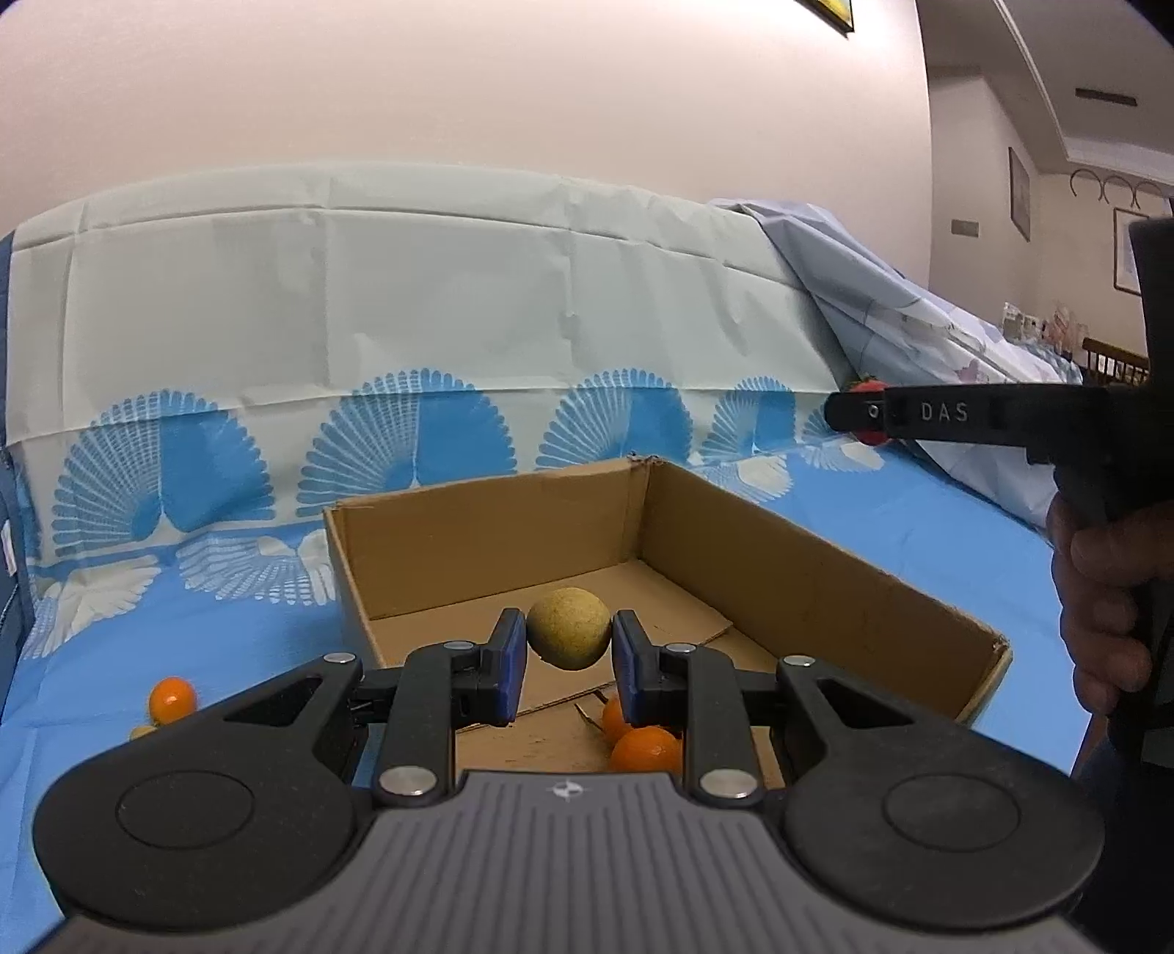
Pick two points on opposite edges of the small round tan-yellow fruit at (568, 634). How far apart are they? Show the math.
Real size ≈ 2.2 cm
Opposite edges: (567, 670), (570, 587)
Size in the image = √((570 − 567)² + (670 − 587)²) = 83 px
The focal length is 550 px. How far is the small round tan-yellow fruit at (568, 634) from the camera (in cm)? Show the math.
Distance = focal length × real size / size in the image = 550 × 2.2 / 83 = 14.6 cm
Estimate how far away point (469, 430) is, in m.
0.66
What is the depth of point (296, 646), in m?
0.40
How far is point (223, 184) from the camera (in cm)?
44.9
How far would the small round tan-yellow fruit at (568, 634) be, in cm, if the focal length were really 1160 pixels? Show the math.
Distance = focal length × real size / size in the image = 1160 × 2.2 / 83 = 30.7 cm
